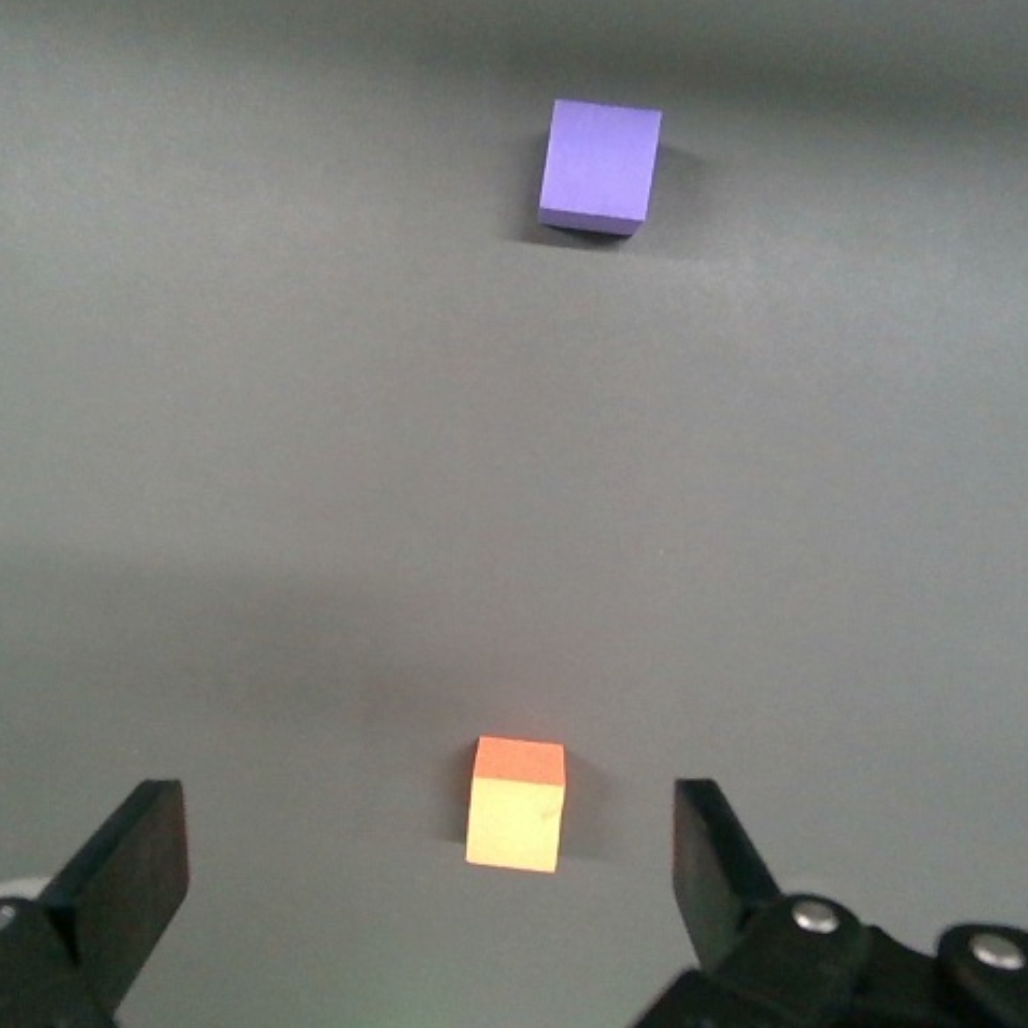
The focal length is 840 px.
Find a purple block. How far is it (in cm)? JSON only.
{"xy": [603, 166], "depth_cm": 47.3}
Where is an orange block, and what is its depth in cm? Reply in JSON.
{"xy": [517, 805], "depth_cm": 54.8}
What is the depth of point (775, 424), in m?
0.54
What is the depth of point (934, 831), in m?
0.58
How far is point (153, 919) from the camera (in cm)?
13.6
